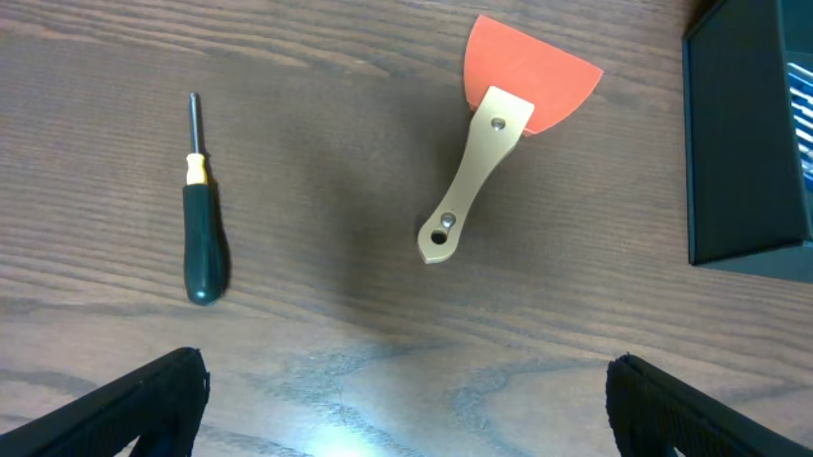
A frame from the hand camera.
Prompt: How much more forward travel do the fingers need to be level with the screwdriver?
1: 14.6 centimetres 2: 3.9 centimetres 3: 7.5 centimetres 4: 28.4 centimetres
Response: 1

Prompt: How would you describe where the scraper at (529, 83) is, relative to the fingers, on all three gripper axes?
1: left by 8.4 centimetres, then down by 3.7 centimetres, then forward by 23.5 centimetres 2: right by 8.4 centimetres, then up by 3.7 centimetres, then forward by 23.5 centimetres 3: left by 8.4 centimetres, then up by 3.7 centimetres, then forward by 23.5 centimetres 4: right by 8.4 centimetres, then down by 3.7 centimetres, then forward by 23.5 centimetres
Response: 2

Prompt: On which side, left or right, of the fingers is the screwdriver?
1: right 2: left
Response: 2

